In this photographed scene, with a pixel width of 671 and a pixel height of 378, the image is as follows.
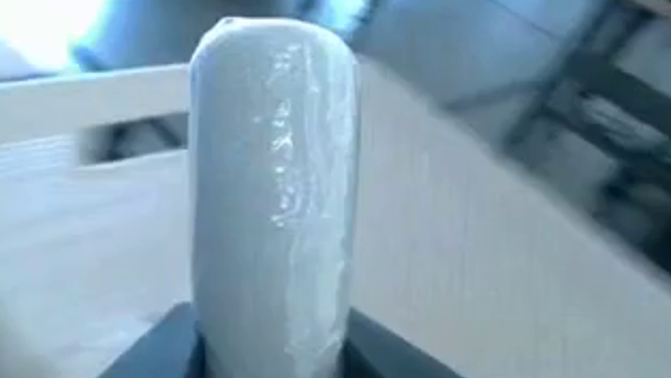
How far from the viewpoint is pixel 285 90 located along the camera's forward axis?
0.294ft

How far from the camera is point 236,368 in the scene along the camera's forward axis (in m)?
0.087

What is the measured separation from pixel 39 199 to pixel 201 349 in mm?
258

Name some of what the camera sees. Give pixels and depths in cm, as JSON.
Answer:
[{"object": "white plastic-wrapped roll", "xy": [276, 227], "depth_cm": 8.8}]

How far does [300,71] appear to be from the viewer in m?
0.091

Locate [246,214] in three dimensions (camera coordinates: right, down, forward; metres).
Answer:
(-0.011, 0.003, 0.088)

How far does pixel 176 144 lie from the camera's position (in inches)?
14.59

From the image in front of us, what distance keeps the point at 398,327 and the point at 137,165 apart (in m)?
0.201

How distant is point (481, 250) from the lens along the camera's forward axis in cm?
41.6

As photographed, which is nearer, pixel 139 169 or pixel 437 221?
pixel 139 169

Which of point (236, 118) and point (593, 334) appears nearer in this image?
point (236, 118)

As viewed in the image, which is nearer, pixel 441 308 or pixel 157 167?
pixel 157 167

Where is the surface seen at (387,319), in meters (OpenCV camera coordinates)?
(0.032, 0.084, 0.459)

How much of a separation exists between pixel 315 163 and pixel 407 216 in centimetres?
35.4

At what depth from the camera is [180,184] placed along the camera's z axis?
0.393 metres

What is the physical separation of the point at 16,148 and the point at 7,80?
15.98 inches

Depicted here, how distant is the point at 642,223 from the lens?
307.4cm

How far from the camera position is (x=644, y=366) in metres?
0.377
